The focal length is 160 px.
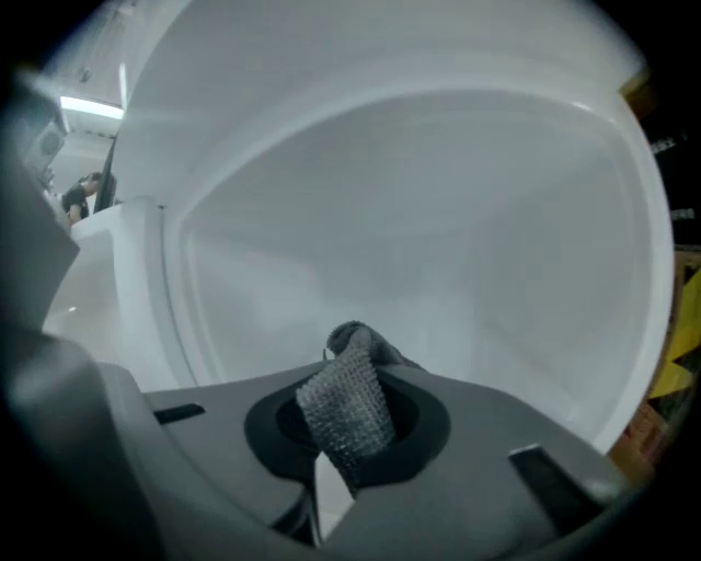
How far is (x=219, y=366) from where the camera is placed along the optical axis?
0.312 meters

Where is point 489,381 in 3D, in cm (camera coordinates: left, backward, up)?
(-18.9, -16.7, -14.1)

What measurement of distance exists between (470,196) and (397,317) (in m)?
0.182

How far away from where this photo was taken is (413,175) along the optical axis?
18.7 cm

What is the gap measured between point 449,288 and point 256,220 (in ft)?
1.060

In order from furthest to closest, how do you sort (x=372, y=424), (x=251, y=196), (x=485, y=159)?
(x=251, y=196) > (x=485, y=159) > (x=372, y=424)

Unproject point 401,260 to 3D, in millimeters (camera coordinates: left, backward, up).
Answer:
(-61, -200, 25)

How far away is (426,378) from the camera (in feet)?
0.224

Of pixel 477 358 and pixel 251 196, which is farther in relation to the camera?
pixel 251 196

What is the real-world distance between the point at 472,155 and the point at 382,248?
0.182 meters

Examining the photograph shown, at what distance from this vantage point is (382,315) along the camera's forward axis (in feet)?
0.689

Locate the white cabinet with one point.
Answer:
(438, 241)

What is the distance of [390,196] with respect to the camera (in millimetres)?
198

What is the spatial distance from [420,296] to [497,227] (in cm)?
13.4

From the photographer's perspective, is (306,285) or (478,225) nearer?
(478,225)

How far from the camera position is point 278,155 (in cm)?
24.4

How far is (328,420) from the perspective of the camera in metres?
0.061

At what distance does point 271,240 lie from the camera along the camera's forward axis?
257 millimetres
